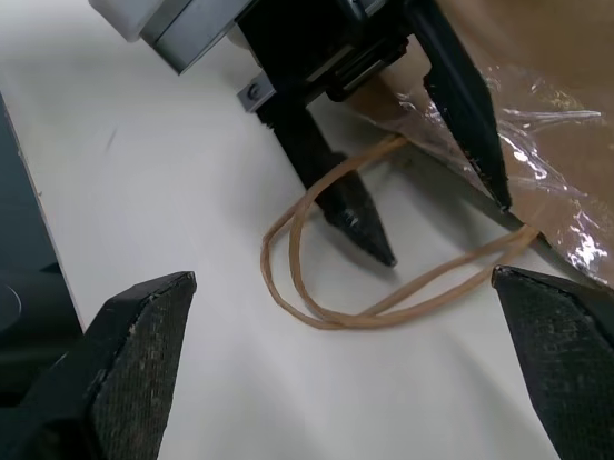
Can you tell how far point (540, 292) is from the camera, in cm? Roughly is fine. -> About 8cm
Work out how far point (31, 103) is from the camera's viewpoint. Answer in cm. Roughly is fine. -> About 24cm
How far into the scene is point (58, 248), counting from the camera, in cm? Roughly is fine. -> About 19cm
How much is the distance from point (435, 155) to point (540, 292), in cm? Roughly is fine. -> About 12cm
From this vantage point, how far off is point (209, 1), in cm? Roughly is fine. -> About 11cm
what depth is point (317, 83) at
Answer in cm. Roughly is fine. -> About 16cm
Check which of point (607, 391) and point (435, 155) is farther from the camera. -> Point (435, 155)
